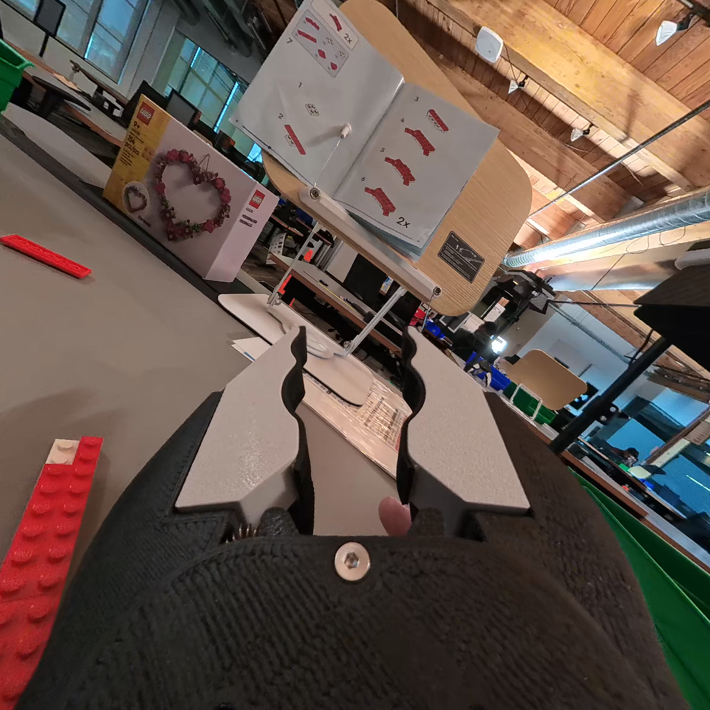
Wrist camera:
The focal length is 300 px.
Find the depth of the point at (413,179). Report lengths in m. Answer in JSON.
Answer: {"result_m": 0.34}
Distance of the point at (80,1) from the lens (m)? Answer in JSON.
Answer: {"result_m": 4.81}
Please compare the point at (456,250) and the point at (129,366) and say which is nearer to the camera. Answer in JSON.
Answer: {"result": "point at (129,366)"}
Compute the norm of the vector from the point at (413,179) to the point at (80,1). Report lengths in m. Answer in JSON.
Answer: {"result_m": 8.41}
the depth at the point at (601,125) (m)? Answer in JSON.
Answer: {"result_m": 2.65}
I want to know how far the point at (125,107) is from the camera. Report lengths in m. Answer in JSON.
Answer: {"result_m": 3.04}
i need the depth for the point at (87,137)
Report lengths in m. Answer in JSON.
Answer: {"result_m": 2.81}
